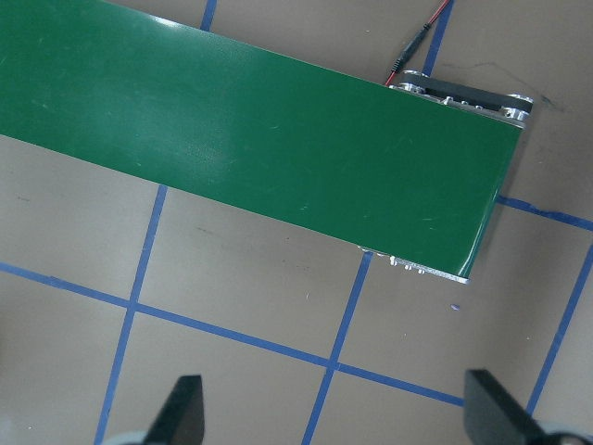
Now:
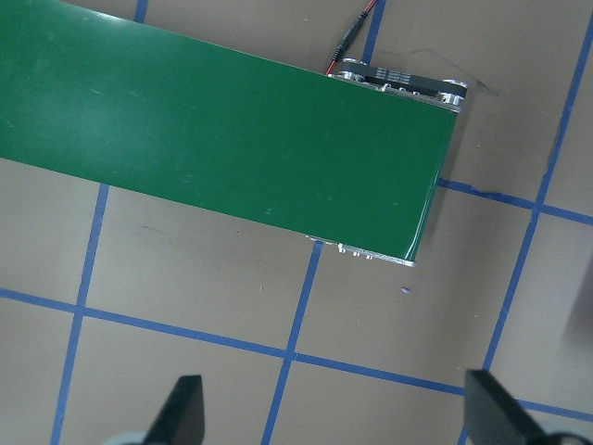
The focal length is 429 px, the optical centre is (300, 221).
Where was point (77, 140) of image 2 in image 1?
[142, 142]
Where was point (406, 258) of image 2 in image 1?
[459, 274]
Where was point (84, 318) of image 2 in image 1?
[136, 314]
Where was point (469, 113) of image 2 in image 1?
[532, 129]
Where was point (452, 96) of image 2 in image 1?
[517, 112]
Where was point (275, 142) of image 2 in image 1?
[332, 151]
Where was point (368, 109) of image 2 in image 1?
[428, 122]
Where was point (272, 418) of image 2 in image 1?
[312, 427]
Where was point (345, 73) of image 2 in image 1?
[405, 85]
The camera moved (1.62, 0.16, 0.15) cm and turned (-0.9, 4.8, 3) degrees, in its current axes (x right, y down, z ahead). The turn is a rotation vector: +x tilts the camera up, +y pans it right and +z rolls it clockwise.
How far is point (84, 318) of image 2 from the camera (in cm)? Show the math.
Match in image 1: (136, 314)
Lens distortion: small
Corrected for the turn = (136, 314) rotated by (0.9, -4.8, -3) degrees = (99, 320)
Parallax in x = 99 - 84 = 15 px
Pixels from centre = 99 - 300 = -201 px
Depth = (focal length * move right - pixels from centre * move ahead) / parallax = (429 * 1.62 - (-201) * 0.15) / 15 = (694.98 - (-30.15)) / 15 = 725.13 / 15 = 48.3 cm
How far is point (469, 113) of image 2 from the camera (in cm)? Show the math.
Match in image 1: (532, 129)
Lens distortion: small
Corrected for the turn = (532, 129) rotated by (0.9, -4.8, -3) degrees = (483, 115)
Parallax in x = 483 - 469 = 14 px
Pixels from centre = 483 - 300 = 183 px
Depth = (focal length * move right - pixels from centre * move ahead) / parallax = (429 * 1.62 - 183 * 0.15) / 14 = (694.98 - 27.45) / 14 = 667.53 / 14 = 47.7 cm
